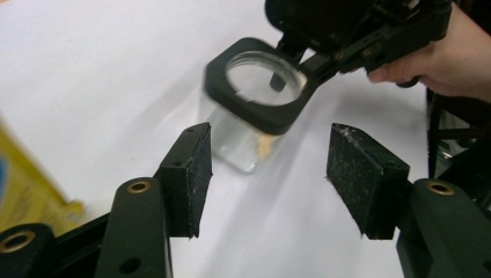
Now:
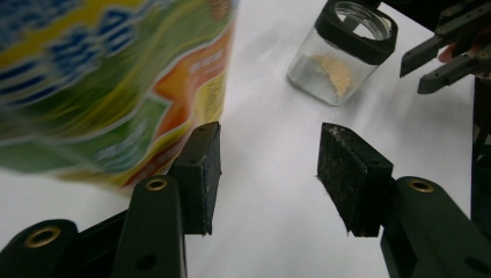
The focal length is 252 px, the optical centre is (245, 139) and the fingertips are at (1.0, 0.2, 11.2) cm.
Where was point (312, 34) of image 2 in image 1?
[204, 95]
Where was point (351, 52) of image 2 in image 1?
[245, 119]
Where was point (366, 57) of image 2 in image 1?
[266, 126]
